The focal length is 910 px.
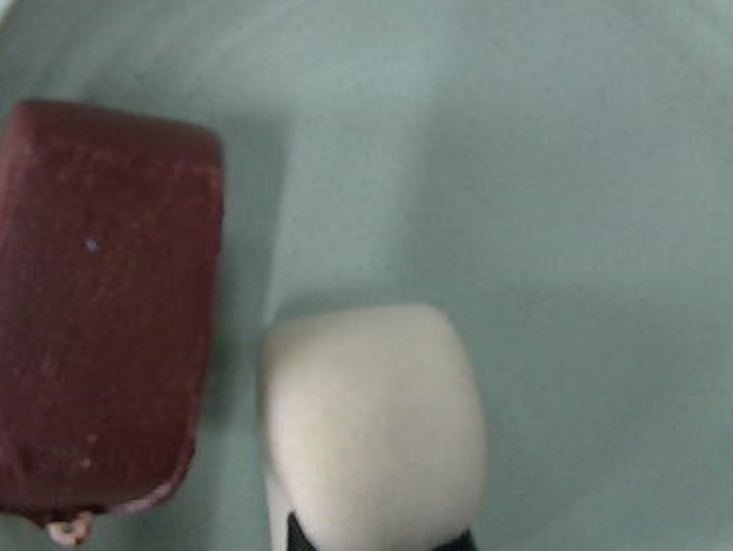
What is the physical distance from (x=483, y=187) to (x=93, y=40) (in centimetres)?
7.7

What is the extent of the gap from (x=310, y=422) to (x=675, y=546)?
8.7cm

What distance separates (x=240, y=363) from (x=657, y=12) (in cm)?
10.5

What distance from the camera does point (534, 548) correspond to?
0.605 ft

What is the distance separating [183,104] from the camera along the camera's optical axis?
163mm

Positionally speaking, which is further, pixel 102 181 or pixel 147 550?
pixel 147 550

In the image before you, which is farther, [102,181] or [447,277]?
[447,277]

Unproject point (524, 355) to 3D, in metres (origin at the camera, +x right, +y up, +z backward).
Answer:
(0.031, -0.016, -0.181)

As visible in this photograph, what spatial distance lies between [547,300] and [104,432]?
0.091m

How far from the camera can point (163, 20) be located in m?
0.159

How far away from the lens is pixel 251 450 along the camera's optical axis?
0.565 ft

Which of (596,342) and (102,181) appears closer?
(102,181)

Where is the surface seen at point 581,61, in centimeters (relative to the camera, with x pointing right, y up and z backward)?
(4.2, 4.2, -17.8)

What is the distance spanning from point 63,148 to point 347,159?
60 mm

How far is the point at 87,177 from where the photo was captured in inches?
5.05

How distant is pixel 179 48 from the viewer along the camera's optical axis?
6.37 inches

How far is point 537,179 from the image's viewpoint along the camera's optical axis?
0.585ft

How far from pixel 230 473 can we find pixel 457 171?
72 mm

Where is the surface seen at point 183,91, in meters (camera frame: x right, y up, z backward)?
(-0.034, 0.034, -0.163)

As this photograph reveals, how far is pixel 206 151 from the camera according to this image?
0.137 meters

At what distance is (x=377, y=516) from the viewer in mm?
142
